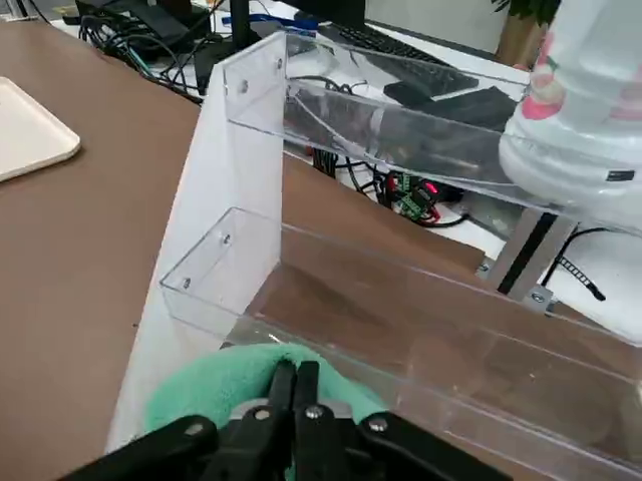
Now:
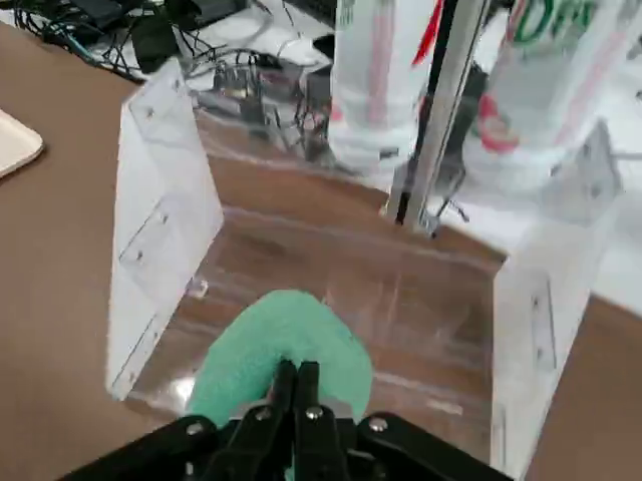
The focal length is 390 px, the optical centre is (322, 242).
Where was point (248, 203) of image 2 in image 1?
[310, 242]
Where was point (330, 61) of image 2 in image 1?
[401, 108]
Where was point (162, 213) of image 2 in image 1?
[223, 231]
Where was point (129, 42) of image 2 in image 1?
[191, 64]
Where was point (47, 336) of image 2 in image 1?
[28, 378]
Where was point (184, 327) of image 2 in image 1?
hidden
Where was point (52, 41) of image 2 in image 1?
[113, 54]
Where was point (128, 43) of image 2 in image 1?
[189, 65]
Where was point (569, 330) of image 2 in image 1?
out of view
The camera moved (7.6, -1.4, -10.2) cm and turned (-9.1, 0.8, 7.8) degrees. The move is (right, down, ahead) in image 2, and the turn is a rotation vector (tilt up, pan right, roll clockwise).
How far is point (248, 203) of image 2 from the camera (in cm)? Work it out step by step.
Same point in image 1: (310, 242)
Lens distortion: small
With the camera's turn undone = (310, 242) rotated by (9.1, -0.8, -7.8) degrees = (300, 182)
Disparity in x = 300 - 248 = 52 px
Pixels from centre = 300 - 322 = -22 px
Depth = (focal length * move right - pixels from centre * move ahead) / disparity = (390 * 7.6 - (-22) * (-10.2)) / 52 = (2964 - 224.4) / 52 = 2739.6 / 52 = 52.7 cm
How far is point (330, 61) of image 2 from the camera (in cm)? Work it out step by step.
Same point in image 1: (401, 108)
Lens distortion: small
With the camera's turn undone = (401, 108) rotated by (9.1, -0.8, -7.8) degrees = (376, 25)
Disparity in x = 376 - 330 = 46 px
Pixels from centre = 376 - 322 = 54 px
Depth = (focal length * move right - pixels from centre * move ahead) / disparity = (390 * 7.6 - 54 * (-10.2)) / 46 = (2964 - (-550.8)) / 46 = 3514.8 / 46 = 76.4 cm
